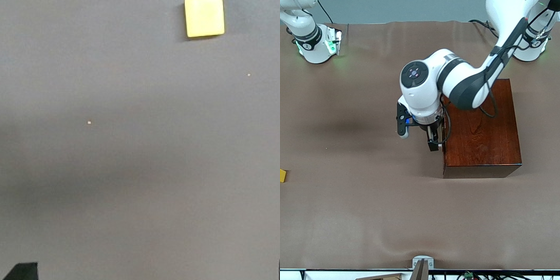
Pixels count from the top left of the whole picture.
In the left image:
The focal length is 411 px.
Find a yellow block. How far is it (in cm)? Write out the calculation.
Location: (204, 17)
Endpoints: (185, 18), (224, 15)
Apparent size = √((224 − 185)² + (18 − 15)²) = 39 px
Physical size ≈ 5.1 cm
Depth = focal length × physical size / apparent size = 411 × 5.1 / 39 = 53.7 cm
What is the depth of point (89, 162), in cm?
62.1
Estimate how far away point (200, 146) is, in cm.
61.5
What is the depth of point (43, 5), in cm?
57.7
